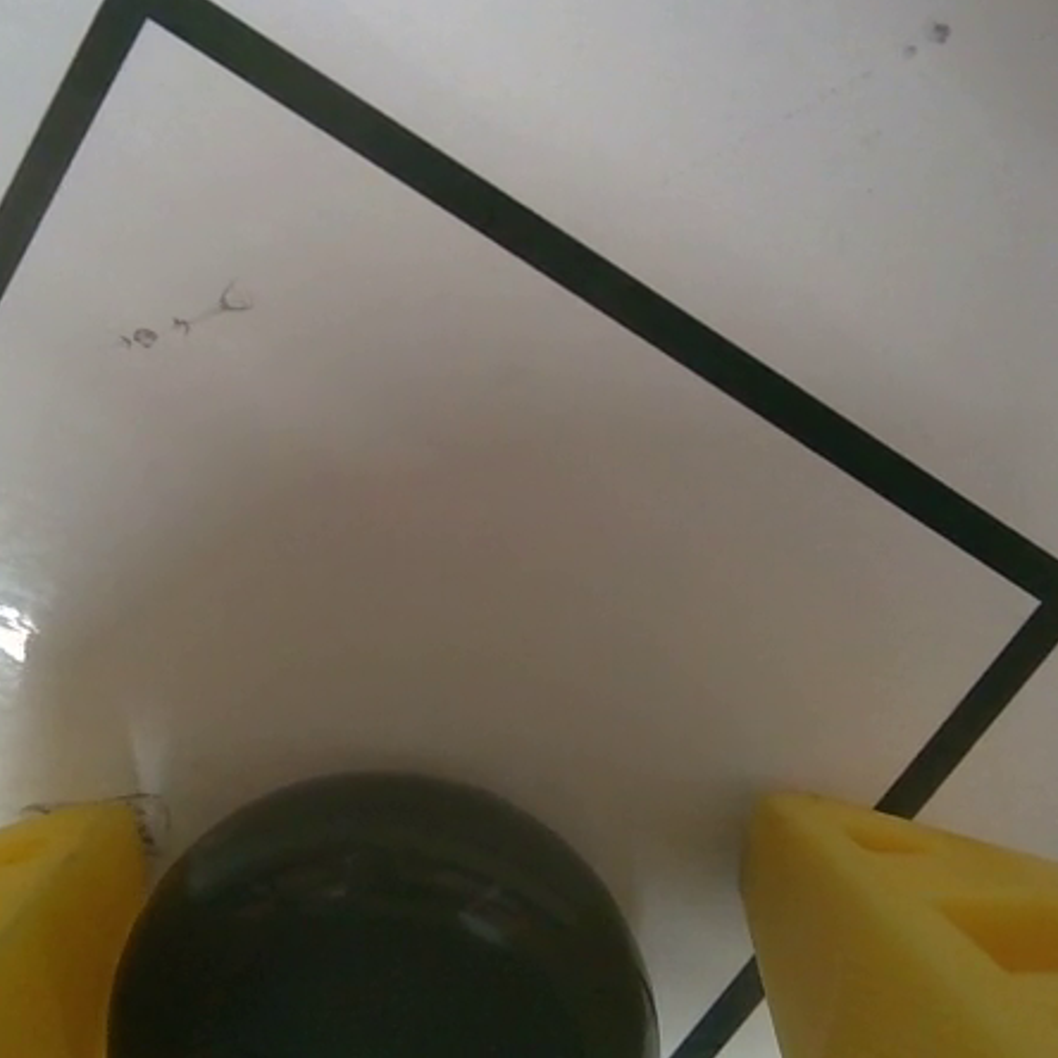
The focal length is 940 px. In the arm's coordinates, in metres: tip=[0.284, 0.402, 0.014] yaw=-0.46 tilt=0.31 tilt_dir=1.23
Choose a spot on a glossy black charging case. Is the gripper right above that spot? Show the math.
Glossy black charging case: at (375, 930)
Spot straight below the gripper: (442, 848)
Error right in the image ≈ -0.005 m
Error up in the image ≈ 0.003 m
Image right, in the arm's axes = (cos(yaw), sin(yaw)) = (cos(-0.46), sin(-0.46)) = (0.896, -0.444)
Image up, in the arm's axes = (-sin(yaw), cos(yaw)) = (0.444, 0.896)
Move = error right × image right + error up × image up = -0.005 × (0.896, -0.444) + 0.003 × (0.444, 0.896) = (-0.003, 0.005) m
Target = tip + move = (0.284, 0.402) + (-0.003, 0.005) = (0.281, 0.407) m
Distance to move = √((-0.003)² + 0.005²) = 0.006 m
Lined up (within 0.02 m)? 0.006 < 0.02, so yes
